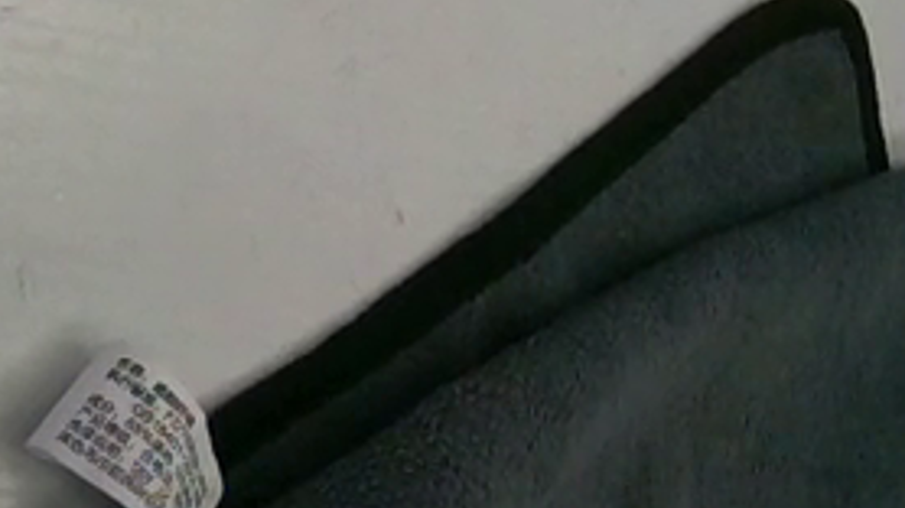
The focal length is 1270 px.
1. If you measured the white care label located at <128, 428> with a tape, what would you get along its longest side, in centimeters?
That's around 3.0 cm.
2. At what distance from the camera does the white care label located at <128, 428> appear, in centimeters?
Close to 18.2 cm.
